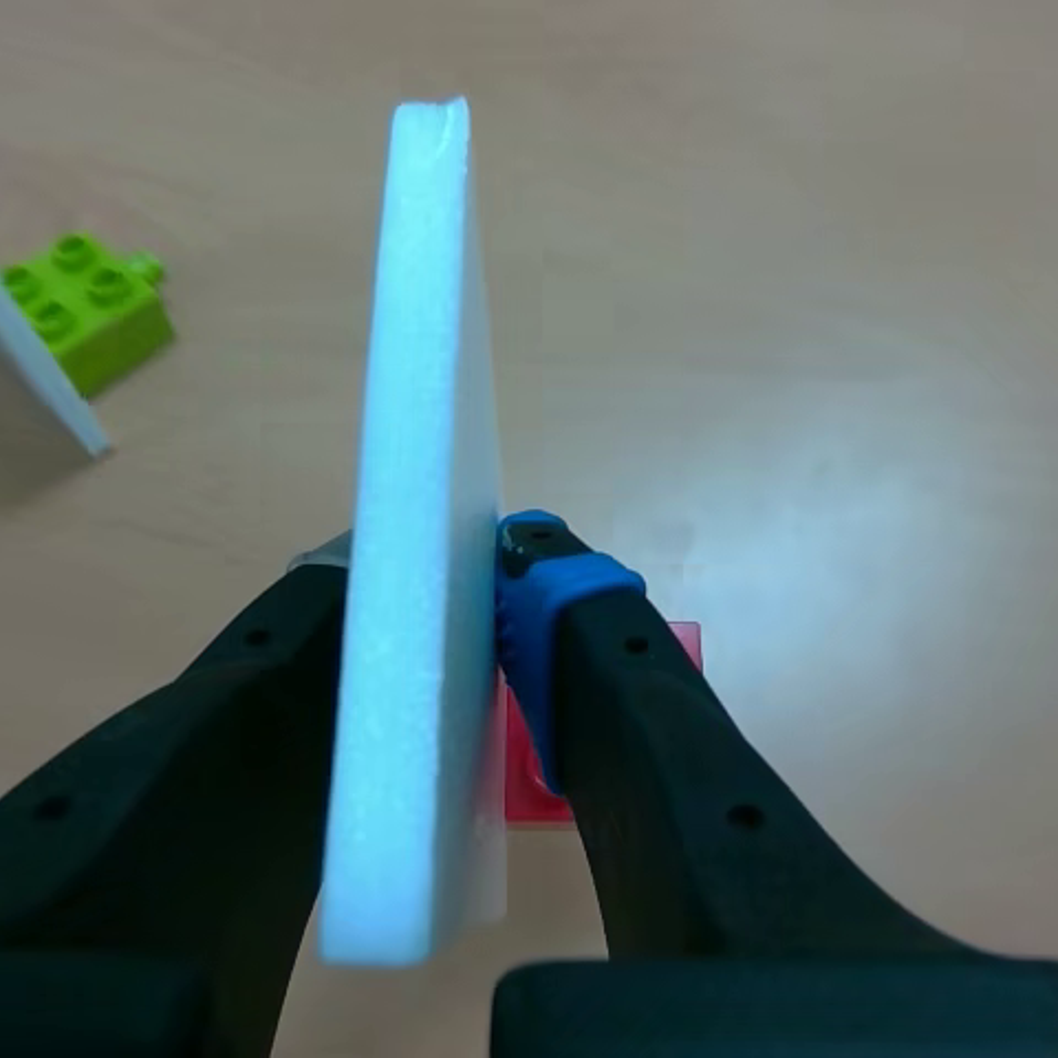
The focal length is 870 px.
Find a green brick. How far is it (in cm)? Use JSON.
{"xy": [87, 316], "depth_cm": 22.0}
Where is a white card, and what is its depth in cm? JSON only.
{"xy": [415, 554], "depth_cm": 7.4}
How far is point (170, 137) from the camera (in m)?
0.274
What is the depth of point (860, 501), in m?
0.227
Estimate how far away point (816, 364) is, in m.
0.245
